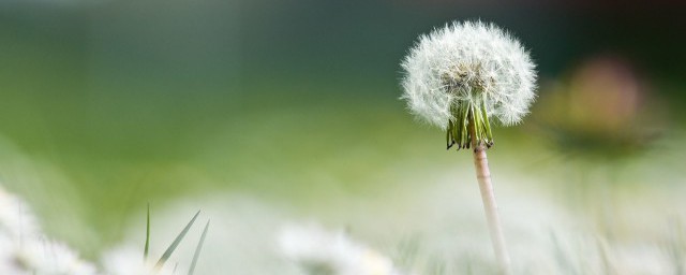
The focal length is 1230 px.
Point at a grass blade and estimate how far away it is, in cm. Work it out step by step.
Location: (175, 243)
Endpoints: (155, 270), (199, 211)
Span in pixels = √((199 - 155)² + (270 - 211)²) = 74 px
Actual span ≈ 2.2 cm
Depth = focal length × actual span / span in pixels = 1230 × 2.2 / 74 = 36.6 cm
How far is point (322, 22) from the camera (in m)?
0.605
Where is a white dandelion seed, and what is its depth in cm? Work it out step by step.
Location: (468, 80)
Endpoints: (403, 78), (534, 82)
Span in pixels = √((534 - 403)² + (82 - 78)²) = 131 px
Actual span ≈ 4.4 cm
Depth = focal length × actual span / span in pixels = 1230 × 4.4 / 131 = 41.3 cm
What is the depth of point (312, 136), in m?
0.600
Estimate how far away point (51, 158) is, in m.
0.573
